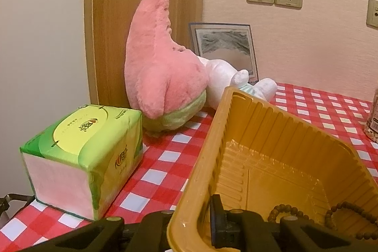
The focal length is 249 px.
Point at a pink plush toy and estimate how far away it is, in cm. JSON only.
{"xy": [160, 69], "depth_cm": 34.2}
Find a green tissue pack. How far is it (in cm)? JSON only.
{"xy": [83, 159], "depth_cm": 20.9}
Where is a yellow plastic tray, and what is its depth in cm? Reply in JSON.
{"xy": [280, 149], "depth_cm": 31.9}
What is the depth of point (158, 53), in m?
0.360
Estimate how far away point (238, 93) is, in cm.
30.4
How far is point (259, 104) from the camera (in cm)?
30.6
